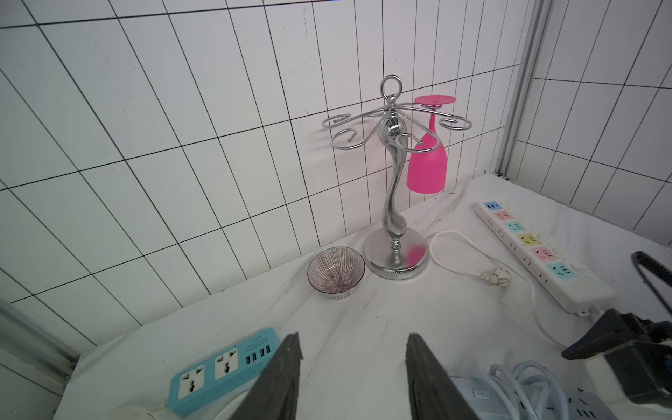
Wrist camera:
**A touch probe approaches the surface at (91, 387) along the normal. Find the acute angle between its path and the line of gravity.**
0°

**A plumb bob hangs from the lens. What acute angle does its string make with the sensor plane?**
35°

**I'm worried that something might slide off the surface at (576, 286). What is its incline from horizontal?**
1°

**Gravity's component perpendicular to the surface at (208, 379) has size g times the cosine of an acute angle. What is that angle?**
3°

